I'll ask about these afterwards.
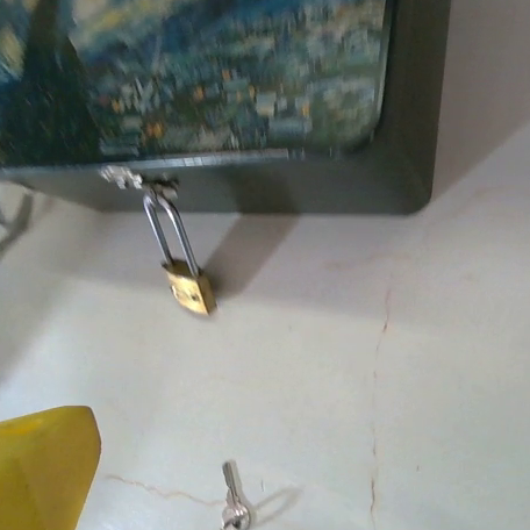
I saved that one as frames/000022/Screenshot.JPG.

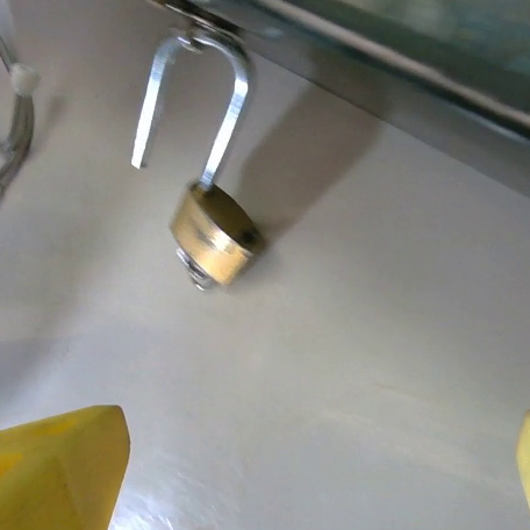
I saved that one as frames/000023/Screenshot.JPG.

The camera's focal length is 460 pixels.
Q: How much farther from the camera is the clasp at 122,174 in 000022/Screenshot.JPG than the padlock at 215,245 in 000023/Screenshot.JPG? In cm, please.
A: 5
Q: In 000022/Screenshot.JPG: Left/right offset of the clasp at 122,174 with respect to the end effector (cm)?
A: left by 9
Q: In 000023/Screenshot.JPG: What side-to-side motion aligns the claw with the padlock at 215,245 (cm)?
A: left by 3
